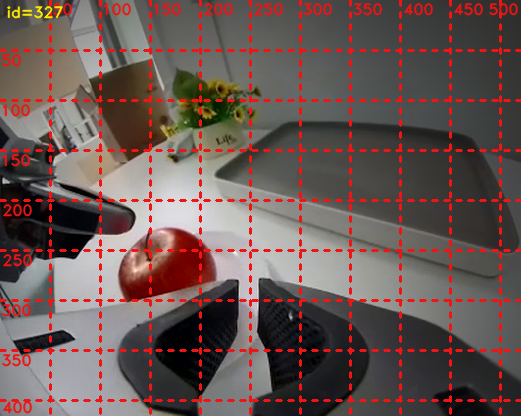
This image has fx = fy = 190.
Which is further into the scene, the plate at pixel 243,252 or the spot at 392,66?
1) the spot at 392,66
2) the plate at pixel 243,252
1)
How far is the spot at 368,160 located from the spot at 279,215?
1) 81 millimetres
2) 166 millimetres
2)
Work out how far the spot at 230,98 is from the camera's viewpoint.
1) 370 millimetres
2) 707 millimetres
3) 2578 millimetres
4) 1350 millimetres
1)
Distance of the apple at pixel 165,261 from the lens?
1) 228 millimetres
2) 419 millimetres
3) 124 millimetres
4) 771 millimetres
3)
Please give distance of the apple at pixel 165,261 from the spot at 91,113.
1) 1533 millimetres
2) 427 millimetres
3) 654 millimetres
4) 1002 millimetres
4)
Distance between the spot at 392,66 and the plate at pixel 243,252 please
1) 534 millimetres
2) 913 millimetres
1)
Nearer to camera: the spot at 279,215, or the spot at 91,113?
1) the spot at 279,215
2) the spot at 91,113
1)
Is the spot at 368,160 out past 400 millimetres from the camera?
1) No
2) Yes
1)
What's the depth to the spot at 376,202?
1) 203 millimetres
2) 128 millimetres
1)
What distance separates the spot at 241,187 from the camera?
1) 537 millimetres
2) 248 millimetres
2)
